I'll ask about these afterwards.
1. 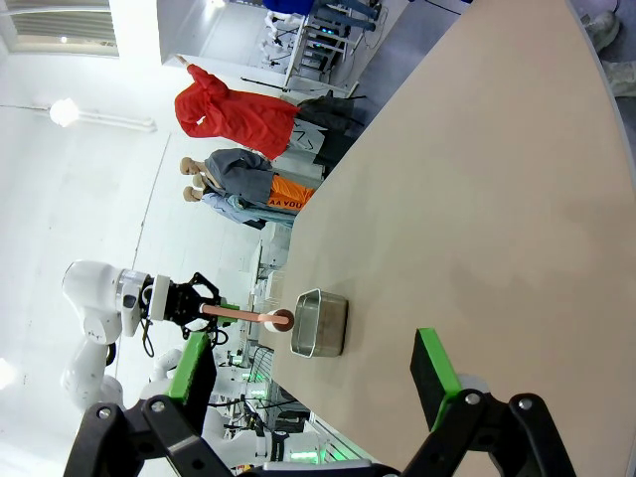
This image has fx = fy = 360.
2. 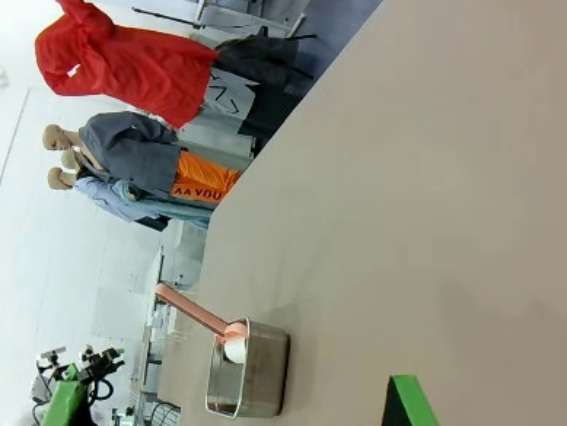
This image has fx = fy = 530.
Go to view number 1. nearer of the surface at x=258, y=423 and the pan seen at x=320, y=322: the pan seen at x=320, y=322
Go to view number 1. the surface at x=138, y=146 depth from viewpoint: 14.4 feet
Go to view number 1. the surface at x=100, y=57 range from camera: 10.6 feet
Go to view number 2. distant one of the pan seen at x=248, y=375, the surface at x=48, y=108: the surface at x=48, y=108
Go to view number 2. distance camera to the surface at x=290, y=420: 1.9 feet
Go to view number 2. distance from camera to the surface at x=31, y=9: 12.0 feet
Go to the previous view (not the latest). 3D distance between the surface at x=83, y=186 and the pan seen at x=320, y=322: 15.5 feet
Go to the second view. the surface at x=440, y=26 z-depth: 1.5 feet
